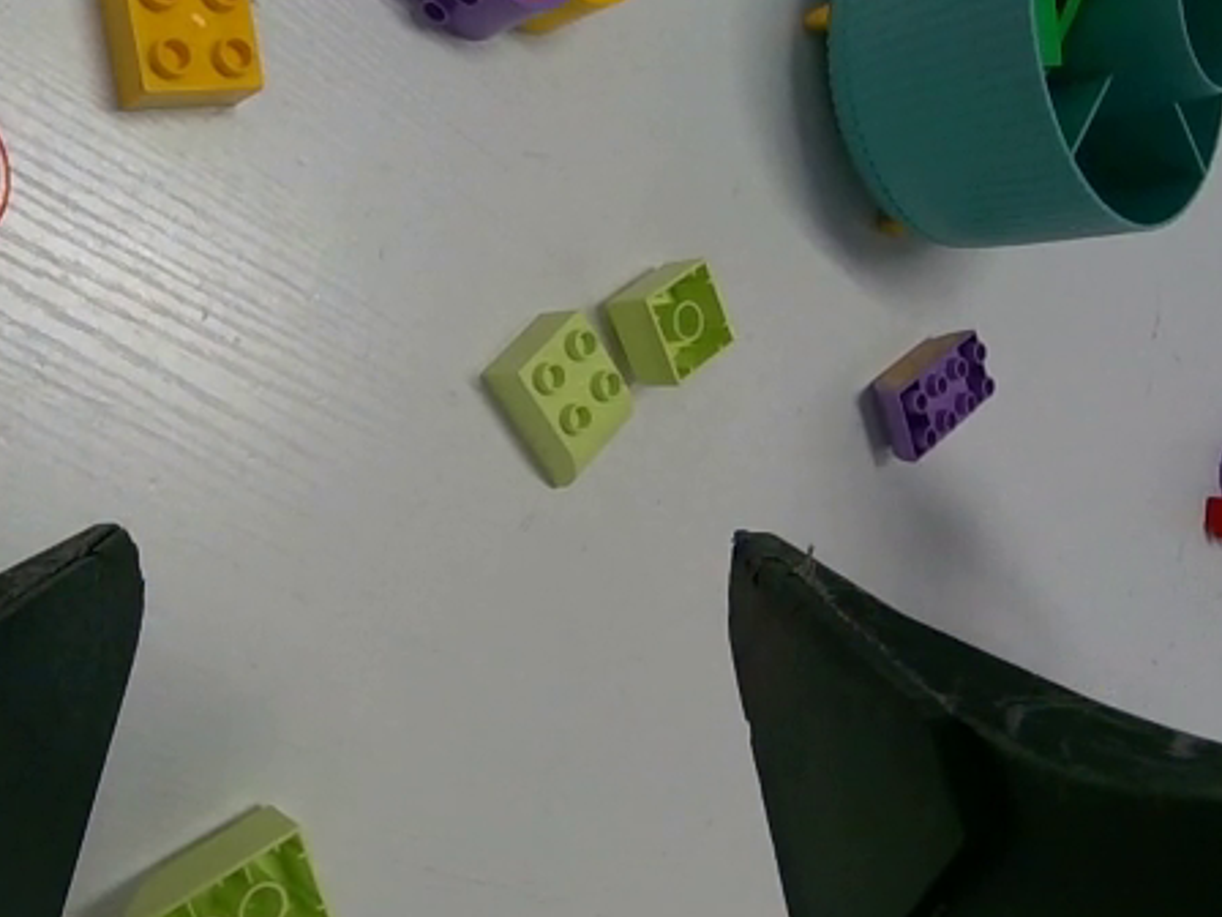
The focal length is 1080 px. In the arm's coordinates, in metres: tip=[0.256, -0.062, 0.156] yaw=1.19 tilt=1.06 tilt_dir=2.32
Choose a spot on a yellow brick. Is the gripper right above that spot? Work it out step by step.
Yellow brick: at (181, 39)
Spot straight below the gripper: (96, 509)
Gap right in the image ≈ 0.010 m
Gap up in the image ≈ 0.113 m
Image right, in the arm's axes = (cos(yaw), sin(yaw)) = (cos(1.19), sin(1.19)) = (0.372, 0.928)
Image up, in the arm's axes = (-sin(yaw), cos(yaw)) = (-0.928, 0.372)
Move = gap right × image right + gap up × image up = 0.010 × (0.372, 0.928) + 0.113 × (-0.928, 0.372) = (-0.101, 0.051) m
New position = tip + move = (0.256, -0.062) + (-0.101, 0.051) = (0.155, -0.011) m
Length of the move = √((-0.101)² + 0.051²) = 0.113 m
Lined up (within 0.02 m)? 0.113 ≥ 0.02, so no
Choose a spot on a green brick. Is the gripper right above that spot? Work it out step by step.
Green brick: at (230, 907)
Spot straight below the gripper: (96, 509)
Gap right in the image ≈ 0.028 m
Gap up in the image ≈ -0.100 m
Image right, in the arm's axes = (cos(yaw), sin(yaw)) = (cos(1.19), sin(1.19)) = (0.372, 0.928)
Image up, in the arm's axes = (-sin(yaw), cos(yaw)) = (-0.928, 0.372)
Move = gap right × image right + gap up × image up = 0.028 × (0.372, 0.928) + (-0.100) × (-0.928, 0.372) = (0.103, -0.011) m
New position = tip + move = (0.256, -0.062) + (0.103, -0.011) = (0.359, -0.073) m
Length of the move = √(0.103² + (-0.011)²) = 0.104 m
Lined up (within 0.02 m)? 0.104 ≥ 0.02, so no
